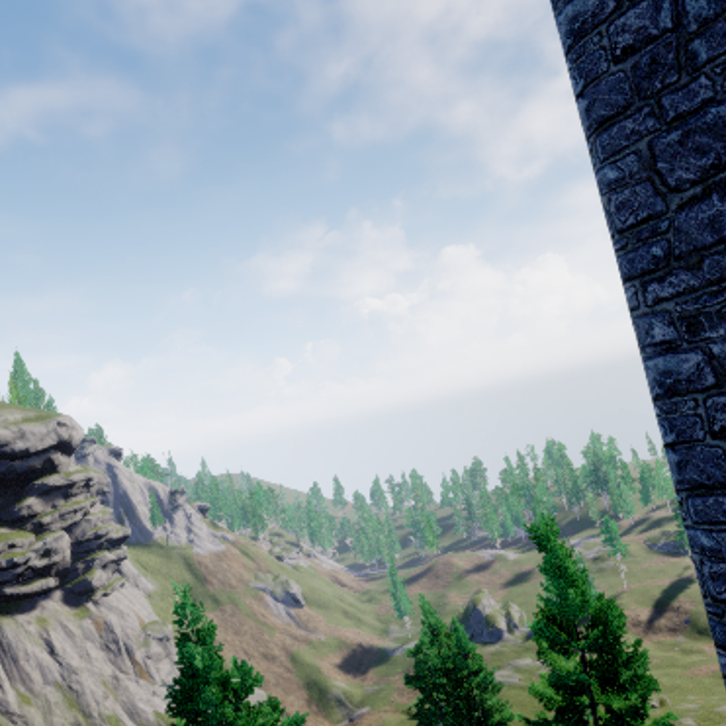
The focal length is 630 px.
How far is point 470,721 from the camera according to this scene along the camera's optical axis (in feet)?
137

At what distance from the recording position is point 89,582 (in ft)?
251

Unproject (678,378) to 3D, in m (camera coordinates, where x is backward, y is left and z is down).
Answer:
(-7.98, -4.05, 0.23)

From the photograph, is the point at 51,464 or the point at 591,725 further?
the point at 51,464

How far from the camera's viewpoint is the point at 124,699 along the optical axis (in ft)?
225

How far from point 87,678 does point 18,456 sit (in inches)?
1010

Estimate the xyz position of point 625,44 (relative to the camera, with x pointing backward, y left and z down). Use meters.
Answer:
(-8.09, -3.35, -4.04)

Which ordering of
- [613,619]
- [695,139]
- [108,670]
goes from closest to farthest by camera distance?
[695,139] < [613,619] < [108,670]

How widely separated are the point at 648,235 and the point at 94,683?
77417 millimetres

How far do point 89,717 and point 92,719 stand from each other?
0.45 metres

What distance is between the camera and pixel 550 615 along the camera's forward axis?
1638cm

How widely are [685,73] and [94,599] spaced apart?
85.1 metres

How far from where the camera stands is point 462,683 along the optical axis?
140 ft

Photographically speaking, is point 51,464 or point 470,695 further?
point 51,464

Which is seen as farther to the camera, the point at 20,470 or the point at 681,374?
the point at 20,470

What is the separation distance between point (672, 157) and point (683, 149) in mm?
158

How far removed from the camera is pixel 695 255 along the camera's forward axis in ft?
25.1

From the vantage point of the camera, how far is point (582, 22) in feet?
28.1

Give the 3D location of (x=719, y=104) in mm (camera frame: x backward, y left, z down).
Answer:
(-7247, -4096, -2945)

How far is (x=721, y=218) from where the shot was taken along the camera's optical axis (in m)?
7.36

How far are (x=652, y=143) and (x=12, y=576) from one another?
76.0 meters

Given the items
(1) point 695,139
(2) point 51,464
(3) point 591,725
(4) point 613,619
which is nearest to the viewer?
(1) point 695,139

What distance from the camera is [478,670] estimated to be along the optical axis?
142 feet
